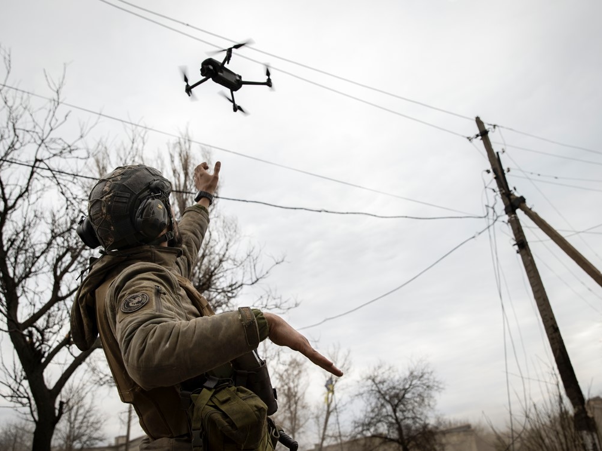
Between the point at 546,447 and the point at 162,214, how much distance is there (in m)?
4.46

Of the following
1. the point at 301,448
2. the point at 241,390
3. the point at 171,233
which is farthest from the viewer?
the point at 301,448

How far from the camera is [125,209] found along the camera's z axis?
204 centimetres

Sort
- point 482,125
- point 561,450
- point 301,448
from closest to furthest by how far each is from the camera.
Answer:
point 561,450
point 482,125
point 301,448

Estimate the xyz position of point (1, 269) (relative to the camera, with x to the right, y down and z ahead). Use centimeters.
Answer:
(-551, 81, 860)

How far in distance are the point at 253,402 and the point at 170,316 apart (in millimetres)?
429

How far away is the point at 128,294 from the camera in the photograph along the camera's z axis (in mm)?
1608

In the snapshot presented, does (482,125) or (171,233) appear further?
(482,125)

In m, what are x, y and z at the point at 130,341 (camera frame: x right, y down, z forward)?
(-0.54, 0.37, 1.46)

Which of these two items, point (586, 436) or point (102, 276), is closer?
point (102, 276)

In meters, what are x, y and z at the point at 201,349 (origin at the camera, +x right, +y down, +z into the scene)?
(-0.30, 0.38, 1.40)

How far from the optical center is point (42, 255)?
9.06 m

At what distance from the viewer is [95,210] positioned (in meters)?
2.07

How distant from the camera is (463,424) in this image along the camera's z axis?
1643 inches

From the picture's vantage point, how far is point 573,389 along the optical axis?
9116 mm

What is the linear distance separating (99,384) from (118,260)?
414 inches

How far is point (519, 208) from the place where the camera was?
35.2ft

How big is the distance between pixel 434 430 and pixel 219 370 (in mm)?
21769

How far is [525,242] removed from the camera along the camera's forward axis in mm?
10536

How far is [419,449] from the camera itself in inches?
787

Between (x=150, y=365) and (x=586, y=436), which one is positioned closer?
(x=150, y=365)

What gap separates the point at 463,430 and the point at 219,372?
4448 centimetres

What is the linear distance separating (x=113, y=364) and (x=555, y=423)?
4.54 m
